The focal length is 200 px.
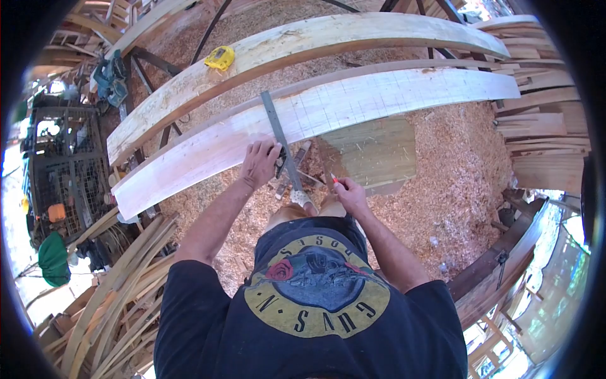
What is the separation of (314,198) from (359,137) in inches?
29.62

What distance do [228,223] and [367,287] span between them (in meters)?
0.313

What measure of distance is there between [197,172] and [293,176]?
0.302 m

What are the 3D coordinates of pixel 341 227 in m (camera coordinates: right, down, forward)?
(0.129, 0.085, 0.582)

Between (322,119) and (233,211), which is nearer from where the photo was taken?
(233,211)

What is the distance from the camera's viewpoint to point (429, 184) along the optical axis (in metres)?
1.265

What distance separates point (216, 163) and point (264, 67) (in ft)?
1.054

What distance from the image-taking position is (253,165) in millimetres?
485

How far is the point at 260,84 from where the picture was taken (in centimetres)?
119.7

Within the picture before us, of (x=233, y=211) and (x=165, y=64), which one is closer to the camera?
(x=233, y=211)

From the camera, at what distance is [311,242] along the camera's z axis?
370 mm

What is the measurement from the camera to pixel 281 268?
320mm

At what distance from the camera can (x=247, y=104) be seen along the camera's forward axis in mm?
539

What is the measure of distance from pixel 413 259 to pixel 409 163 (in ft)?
1.590

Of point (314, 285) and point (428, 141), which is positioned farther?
point (428, 141)

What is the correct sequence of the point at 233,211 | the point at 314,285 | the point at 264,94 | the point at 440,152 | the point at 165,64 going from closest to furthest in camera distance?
1. the point at 314,285
2. the point at 233,211
3. the point at 264,94
4. the point at 165,64
5. the point at 440,152

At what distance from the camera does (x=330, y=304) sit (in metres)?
0.246

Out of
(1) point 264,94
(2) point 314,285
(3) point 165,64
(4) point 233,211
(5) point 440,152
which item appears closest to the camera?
(2) point 314,285

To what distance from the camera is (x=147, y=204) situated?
0.554 meters

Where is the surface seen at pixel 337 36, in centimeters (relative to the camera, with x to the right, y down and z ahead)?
(11.5, -48.3, 41.7)

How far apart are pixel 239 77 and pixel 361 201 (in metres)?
0.503

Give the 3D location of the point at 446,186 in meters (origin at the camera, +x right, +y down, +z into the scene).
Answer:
(1.183, -0.106, 1.231)

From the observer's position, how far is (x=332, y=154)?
721mm
